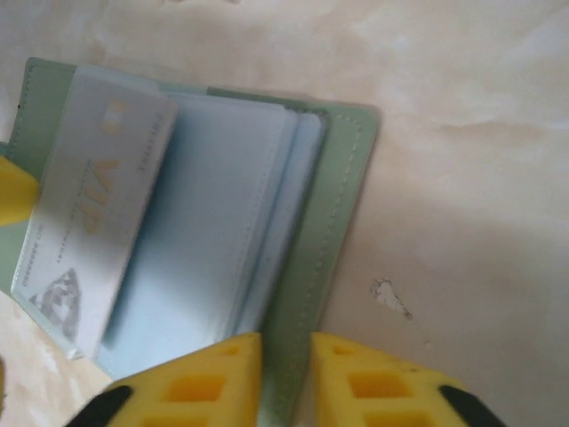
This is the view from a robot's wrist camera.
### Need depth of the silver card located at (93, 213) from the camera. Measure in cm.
Roughly 11.7 centimeters from the viewpoint.

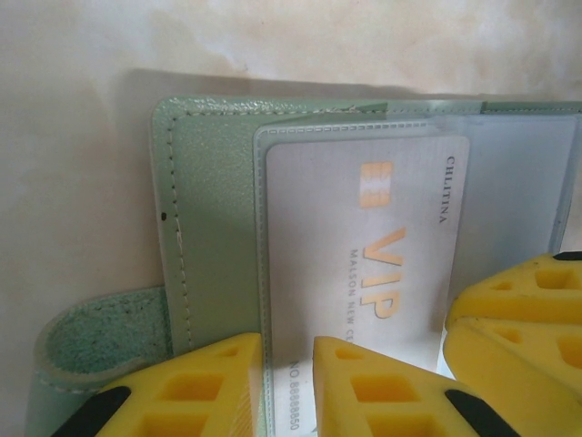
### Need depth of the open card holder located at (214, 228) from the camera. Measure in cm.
Roughly 7.7 centimeters from the viewpoint.

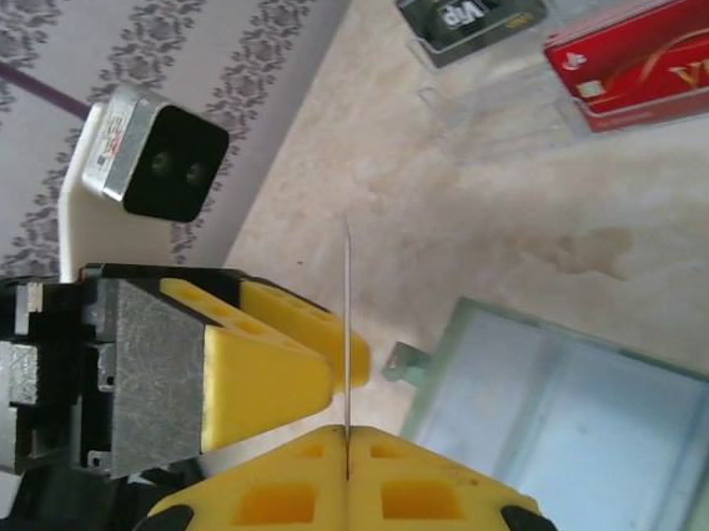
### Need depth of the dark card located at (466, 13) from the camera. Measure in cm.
Roughly 29.9 centimeters from the viewpoint.

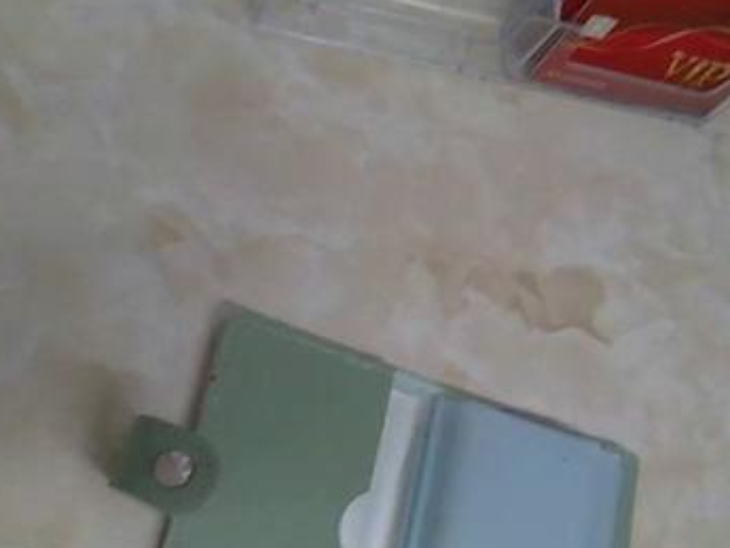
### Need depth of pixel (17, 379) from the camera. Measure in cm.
Roughly 21.7 centimeters from the viewpoint.

